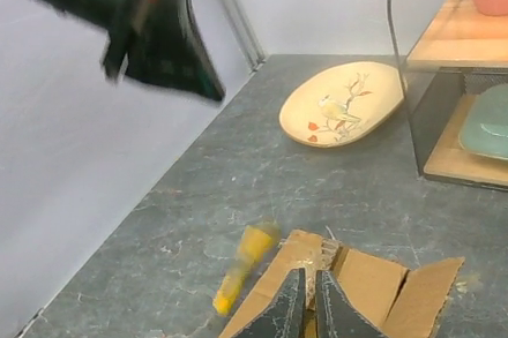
[request] Where does the box located at (402, 299) sit laterally compared with the fingertips in millimeters? Tell me briefly.
[reply] Looks like 63 millimetres to the right.
[request] Tool tip moves 200 millimetres along its heading. Still short of the box located at (402, 299) afterwards? Yes or no?
[reply] No.
